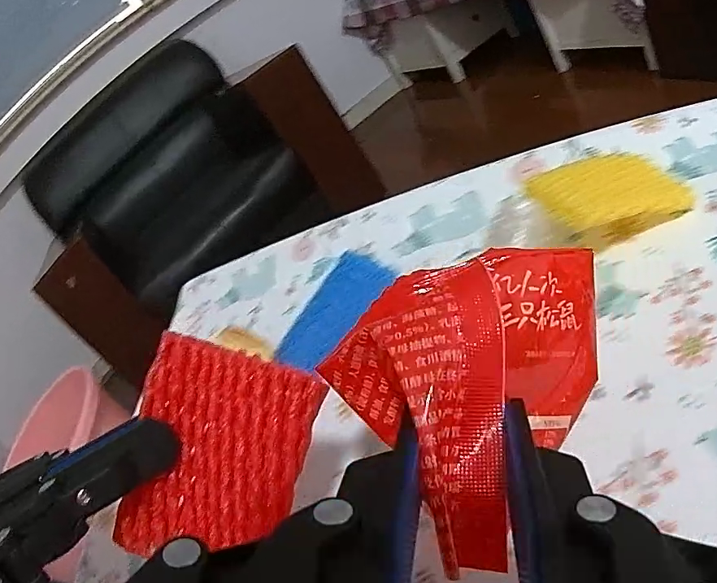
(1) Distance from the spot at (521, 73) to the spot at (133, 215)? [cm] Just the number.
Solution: 145.0
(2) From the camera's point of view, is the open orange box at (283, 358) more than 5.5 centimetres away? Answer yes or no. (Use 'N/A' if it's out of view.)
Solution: N/A
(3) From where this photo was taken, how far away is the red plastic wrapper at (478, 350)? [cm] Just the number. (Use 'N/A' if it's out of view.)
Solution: 11.6
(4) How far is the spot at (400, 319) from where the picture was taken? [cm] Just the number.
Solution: 12.8
